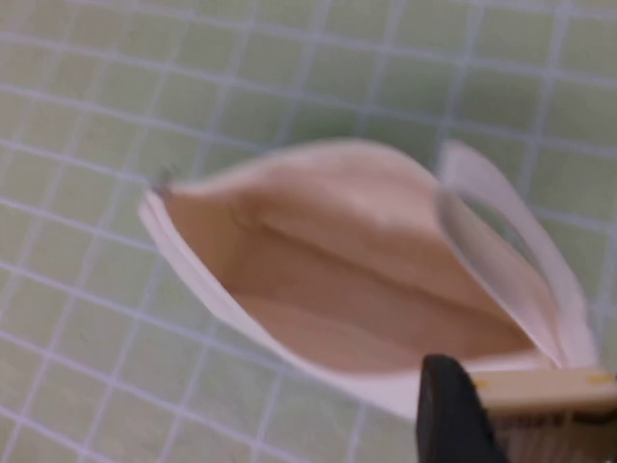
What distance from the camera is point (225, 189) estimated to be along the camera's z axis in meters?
0.332

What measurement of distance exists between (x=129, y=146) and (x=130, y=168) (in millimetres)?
17

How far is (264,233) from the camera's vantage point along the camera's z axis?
34.4 centimetres

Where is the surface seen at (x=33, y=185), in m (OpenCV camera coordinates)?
(-0.188, -0.040, 0.406)

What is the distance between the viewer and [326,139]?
360 millimetres

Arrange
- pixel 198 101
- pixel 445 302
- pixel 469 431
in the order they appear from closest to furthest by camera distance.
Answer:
pixel 469 431, pixel 445 302, pixel 198 101

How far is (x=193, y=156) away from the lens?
38.1 centimetres

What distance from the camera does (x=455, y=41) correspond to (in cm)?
35.7

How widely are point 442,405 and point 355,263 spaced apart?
23.2cm

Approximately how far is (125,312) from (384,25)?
24.1 centimetres

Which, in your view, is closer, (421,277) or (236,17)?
(421,277)

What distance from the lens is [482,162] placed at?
12.97 inches

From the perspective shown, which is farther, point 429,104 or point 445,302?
point 429,104

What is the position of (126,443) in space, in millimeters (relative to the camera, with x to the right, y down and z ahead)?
(-101, 112, 333)

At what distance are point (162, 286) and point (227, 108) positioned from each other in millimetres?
124

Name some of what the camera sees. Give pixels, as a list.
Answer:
- tan eraser (539, 393)

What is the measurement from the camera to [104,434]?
33.8 cm

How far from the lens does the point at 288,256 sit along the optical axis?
0.337m
